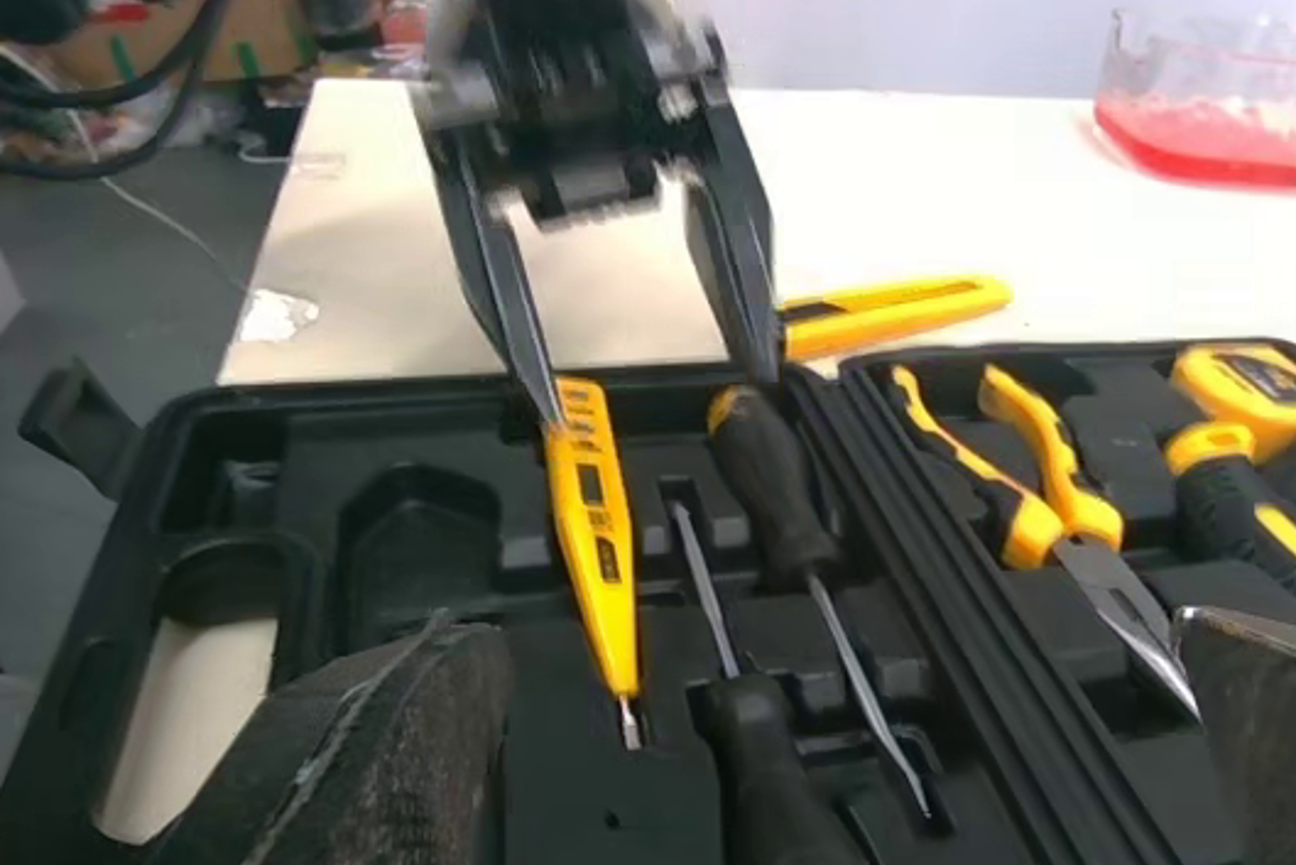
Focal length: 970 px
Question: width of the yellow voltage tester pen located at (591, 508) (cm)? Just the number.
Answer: 1.6

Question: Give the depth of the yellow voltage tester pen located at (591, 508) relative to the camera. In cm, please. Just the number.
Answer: 24.6

